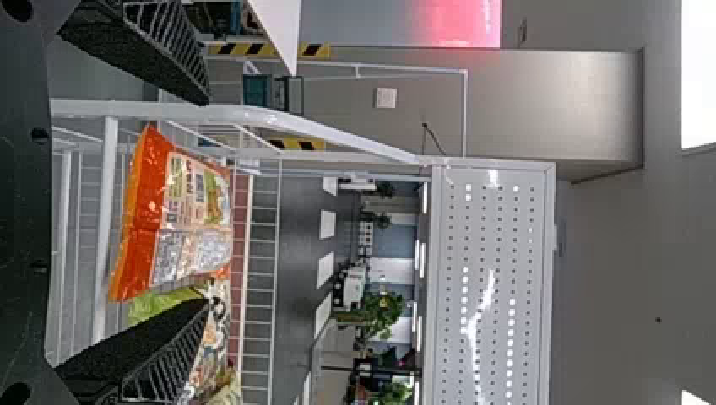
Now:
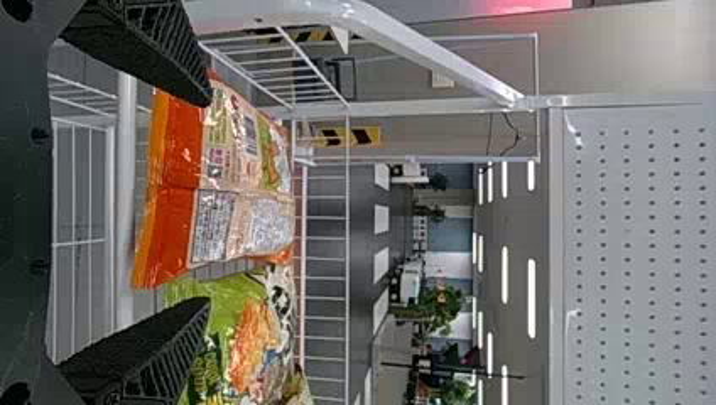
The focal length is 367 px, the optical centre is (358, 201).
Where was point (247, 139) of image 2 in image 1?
[196, 191]
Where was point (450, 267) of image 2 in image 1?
[393, 272]
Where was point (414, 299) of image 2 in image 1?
[357, 304]
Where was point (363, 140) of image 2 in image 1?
[309, 148]
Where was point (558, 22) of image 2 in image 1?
[486, 60]
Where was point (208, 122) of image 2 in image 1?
[169, 182]
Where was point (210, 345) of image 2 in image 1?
hidden
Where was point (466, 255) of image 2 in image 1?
[410, 261]
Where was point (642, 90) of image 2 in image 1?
[552, 125]
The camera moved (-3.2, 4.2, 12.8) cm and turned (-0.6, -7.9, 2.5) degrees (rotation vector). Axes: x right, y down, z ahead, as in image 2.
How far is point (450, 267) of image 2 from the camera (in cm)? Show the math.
In image 1: (393, 272)
Lens distortion: small
With the camera's turn undone = (393, 272) rotated by (0.6, 7.9, -2.5) degrees = (448, 267)
Shift in x = 448 − 450 = -2 px, too small to triangulate
Depth ≈ 1063.2 cm
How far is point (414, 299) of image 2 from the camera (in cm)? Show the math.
In image 1: (357, 304)
Lens distortion: small
With the camera's turn undone = (357, 304) rotated by (0.6, 7.9, -2.5) degrees = (412, 300)
Shift in x = 412 − 414 = -2 px, too small to triangulate
Depth ≈ 849.6 cm
